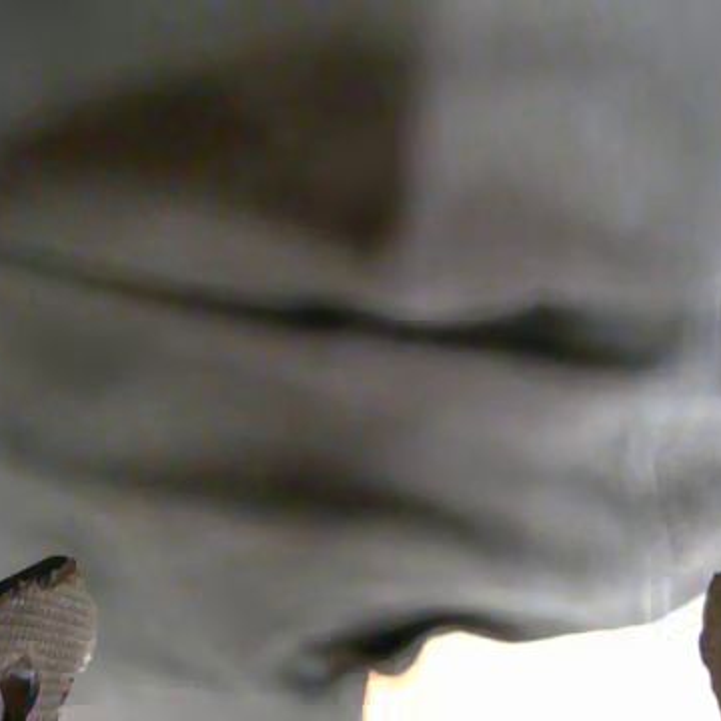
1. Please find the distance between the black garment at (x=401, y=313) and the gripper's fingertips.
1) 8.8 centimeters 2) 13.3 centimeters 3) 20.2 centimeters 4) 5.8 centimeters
1
